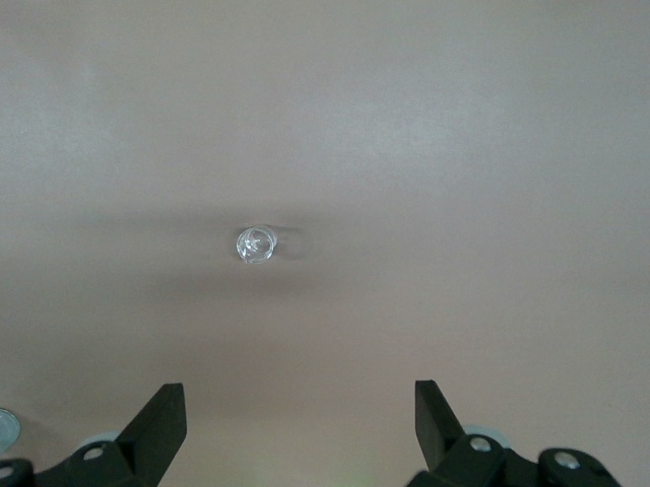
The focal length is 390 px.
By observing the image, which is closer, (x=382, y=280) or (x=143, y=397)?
(x=382, y=280)

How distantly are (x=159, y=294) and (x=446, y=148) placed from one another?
497 millimetres

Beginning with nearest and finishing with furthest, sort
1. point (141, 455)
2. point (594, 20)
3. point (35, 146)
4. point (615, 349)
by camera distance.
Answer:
point (141, 455) < point (594, 20) < point (35, 146) < point (615, 349)

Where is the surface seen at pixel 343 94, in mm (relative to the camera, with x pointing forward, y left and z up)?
(565, -23, 216)

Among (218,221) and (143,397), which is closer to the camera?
(218,221)

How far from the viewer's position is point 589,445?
2.182 ft

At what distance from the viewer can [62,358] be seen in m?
0.648

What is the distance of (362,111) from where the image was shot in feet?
1.866

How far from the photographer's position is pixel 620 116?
1.858 ft

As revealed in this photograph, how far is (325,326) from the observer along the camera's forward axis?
2.071 ft

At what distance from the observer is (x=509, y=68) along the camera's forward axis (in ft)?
1.825

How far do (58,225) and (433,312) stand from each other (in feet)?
1.978

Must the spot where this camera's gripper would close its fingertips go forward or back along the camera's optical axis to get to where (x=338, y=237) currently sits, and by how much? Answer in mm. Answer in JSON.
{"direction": "forward", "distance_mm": 440}

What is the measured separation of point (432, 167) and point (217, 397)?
508mm

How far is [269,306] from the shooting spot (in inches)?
24.66

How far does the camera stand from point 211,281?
61.9 cm

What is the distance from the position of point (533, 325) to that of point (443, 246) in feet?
0.657

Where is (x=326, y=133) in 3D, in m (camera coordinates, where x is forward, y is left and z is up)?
(0.575, 0.001, 0.163)

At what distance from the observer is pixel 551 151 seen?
1.893ft

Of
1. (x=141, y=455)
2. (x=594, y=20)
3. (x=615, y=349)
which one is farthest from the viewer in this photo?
(x=615, y=349)

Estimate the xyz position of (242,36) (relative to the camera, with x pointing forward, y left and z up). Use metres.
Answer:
(0.552, 0.120, 0.296)

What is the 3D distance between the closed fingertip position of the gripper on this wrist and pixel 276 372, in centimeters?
51.3

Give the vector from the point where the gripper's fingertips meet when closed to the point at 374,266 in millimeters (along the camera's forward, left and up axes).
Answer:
(448, -83, 27)

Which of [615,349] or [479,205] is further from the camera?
[615,349]

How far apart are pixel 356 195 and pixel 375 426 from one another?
1.287 ft

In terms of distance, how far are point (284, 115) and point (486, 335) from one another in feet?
1.530

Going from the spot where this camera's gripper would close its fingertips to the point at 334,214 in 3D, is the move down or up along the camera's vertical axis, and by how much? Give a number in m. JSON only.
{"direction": "up", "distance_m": 0.106}
